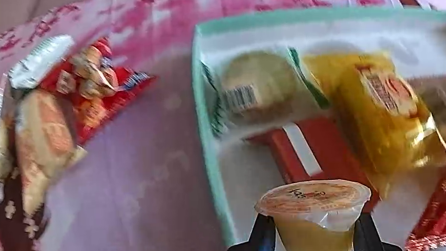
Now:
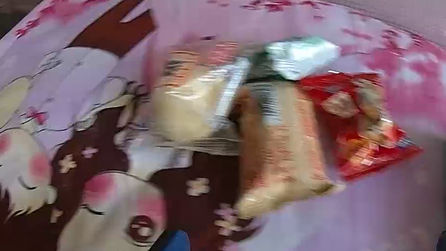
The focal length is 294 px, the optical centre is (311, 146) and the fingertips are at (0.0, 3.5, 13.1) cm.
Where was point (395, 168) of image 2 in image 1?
[133, 107]
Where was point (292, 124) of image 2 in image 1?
[34, 122]
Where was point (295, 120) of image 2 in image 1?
[37, 117]
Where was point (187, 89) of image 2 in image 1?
out of view
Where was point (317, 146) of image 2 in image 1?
[62, 127]
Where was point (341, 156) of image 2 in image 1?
[79, 124]
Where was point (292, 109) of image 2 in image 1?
[34, 110]
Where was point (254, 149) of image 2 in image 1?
[18, 157]
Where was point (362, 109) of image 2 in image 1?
[78, 75]
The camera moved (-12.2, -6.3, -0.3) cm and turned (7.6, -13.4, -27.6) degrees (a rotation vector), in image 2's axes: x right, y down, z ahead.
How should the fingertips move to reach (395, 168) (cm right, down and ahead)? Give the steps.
Match in image 1: (133, 107)
Lens distortion: too large to triangulate
Depth by eye ≈ 22.0 cm
Right of the camera ≈ 6.5 cm
Down from the camera ≈ 1.6 cm
Offset = (right, down, depth) − fingertips = (6.5, 1.6, 22.0) − (0.0, 3.5, 13.1) = (6.5, -1.9, 8.9) cm
Between the fingers? no
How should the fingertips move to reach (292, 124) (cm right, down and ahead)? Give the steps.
Match in image 1: (34, 122)
Lens distortion: too large to triangulate
Depth by eye ≈ 18.3 cm
Right of the camera = (x − centre x) × depth ÷ focal length = (292 − 311) × 18.3 ÷ 294 = -1.2 cm
Down from the camera = (y − centre y) × depth ÷ focal length = (124 − 146) × 18.3 ÷ 294 = -1.4 cm
Offset = (right, down, depth) − fingertips = (-1.2, -1.4, 18.3) − (0.0, 3.5, 13.1) = (-1.2, -4.9, 5.2) cm
Between the fingers? no
